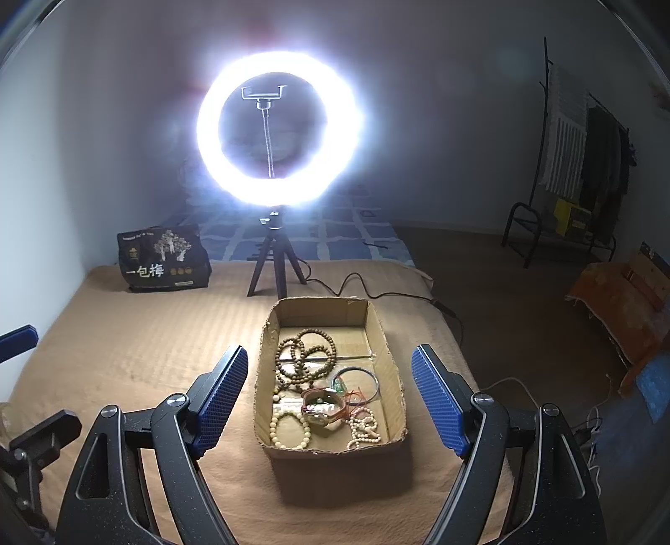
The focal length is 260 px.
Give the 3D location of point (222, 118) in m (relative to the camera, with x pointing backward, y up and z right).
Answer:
(-0.335, 0.260, -0.175)

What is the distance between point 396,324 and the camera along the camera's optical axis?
1.570ft

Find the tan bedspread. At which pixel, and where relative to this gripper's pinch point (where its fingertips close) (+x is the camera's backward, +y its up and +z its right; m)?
[146,348], offset (-0.256, -0.096, -0.348)

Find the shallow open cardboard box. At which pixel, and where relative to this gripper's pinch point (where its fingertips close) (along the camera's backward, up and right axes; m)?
(385, 364), offset (-0.220, -0.086, 0.078)

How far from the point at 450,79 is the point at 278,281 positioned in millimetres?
1723

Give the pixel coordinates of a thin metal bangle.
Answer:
(358, 379)

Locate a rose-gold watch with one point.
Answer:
(322, 409)

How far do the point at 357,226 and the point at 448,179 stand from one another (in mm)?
1084

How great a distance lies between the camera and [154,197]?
0.902 m

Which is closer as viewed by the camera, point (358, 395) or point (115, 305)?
point (358, 395)

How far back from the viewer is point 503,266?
1.362m

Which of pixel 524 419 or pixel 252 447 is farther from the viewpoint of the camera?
pixel 252 447

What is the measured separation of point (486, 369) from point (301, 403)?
737mm

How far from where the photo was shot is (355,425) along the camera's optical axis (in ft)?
0.968

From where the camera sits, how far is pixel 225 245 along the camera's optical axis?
76.6 centimetres

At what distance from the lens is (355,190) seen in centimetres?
136.4

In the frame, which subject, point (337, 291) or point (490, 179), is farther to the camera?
point (490, 179)

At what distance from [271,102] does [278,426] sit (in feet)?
1.514

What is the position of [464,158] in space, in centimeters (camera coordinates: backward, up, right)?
(-146.4, 82.5, 92.7)

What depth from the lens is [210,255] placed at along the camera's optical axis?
2.307 feet

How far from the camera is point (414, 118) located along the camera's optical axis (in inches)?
53.62
